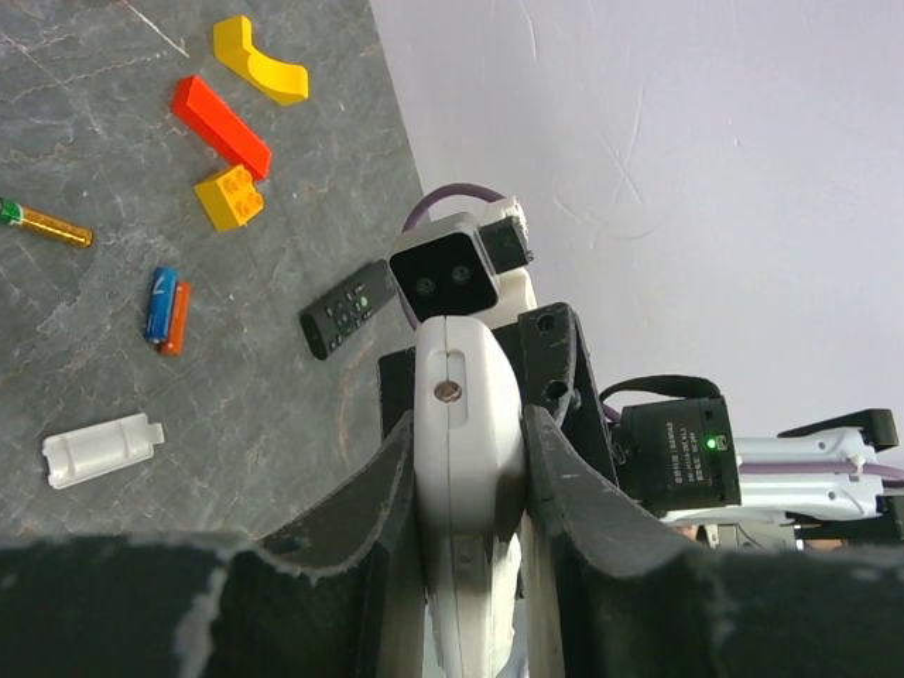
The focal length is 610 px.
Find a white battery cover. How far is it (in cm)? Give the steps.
Pixel: (98, 449)
Opposite edges: (47, 464), (162, 435)
Span in pixels = sqrt((162 - 47)**2 + (464 - 435)**2) = 119 px
Real span ~ 5.6 cm
Depth = focal length * real span / span in pixels = 610 * 5.6 / 119 = 28.7 cm
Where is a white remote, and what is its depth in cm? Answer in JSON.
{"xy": [465, 360], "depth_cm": 11.9}
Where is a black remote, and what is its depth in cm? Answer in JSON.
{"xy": [348, 307], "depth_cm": 51.4}
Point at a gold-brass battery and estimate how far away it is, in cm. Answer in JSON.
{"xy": [41, 222], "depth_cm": 27.5}
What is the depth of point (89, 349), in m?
0.30
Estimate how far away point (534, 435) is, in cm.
11.7
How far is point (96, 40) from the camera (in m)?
0.33
